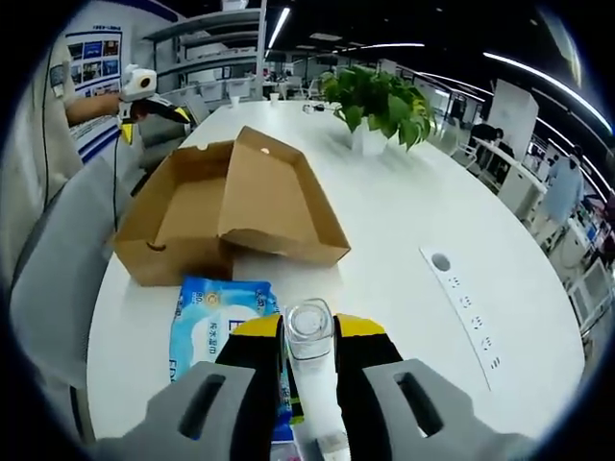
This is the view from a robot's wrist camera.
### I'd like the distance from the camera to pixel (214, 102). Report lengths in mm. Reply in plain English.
In camera coordinates, pixel (214, 102) has a depth of 1820 mm.

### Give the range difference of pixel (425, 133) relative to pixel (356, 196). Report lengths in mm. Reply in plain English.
Relative to pixel (356, 196), pixel (425, 133) is further back by 75 mm.

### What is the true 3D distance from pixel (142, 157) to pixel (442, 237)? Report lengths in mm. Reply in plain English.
Taking depth into account, pixel (142, 157) and pixel (442, 237) are 2242 mm apart.

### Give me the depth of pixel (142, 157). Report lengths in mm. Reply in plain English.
In this image, the depth of pixel (142, 157) is roughly 1374 mm.

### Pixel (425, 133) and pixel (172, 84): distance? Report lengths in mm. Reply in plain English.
As the crow flies, pixel (425, 133) to pixel (172, 84) is 3597 mm.

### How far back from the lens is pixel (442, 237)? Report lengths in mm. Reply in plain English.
Along the camera's viewing axis, pixel (442, 237) is 344 mm out.

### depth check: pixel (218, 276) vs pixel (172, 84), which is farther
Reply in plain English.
For pixel (218, 276) versus pixel (172, 84), the deeper object is pixel (172, 84).

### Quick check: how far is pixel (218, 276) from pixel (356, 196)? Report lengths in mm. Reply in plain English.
The segment joining pixel (218, 276) and pixel (356, 196) has a length of 314 mm.

